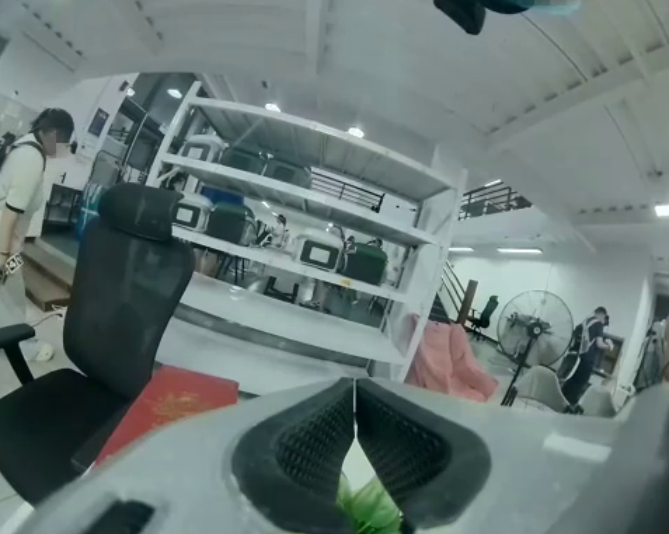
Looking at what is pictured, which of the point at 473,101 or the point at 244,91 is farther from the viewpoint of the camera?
the point at 244,91

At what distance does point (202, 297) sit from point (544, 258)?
19.408 feet

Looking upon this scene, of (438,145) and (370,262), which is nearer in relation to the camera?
(370,262)

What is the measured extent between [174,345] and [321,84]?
2657mm

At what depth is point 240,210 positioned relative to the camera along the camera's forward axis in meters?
1.314

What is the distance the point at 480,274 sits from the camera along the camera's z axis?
523.9cm

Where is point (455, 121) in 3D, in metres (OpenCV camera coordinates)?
(1.230, -1.561, 1.766)

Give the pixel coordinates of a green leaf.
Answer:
[376,530]

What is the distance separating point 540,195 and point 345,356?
316.1cm

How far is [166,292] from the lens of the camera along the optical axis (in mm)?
532

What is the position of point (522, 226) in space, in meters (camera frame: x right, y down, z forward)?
(3.862, -0.893, 3.382)

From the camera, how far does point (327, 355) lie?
190.0 centimetres

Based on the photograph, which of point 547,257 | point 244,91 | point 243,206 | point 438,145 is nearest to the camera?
point 243,206

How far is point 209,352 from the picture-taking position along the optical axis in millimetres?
1499

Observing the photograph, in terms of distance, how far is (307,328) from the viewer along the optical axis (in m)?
1.423

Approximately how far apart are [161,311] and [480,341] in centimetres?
569.9

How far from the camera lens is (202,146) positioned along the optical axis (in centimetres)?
122.8

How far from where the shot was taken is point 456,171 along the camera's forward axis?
71.03 inches
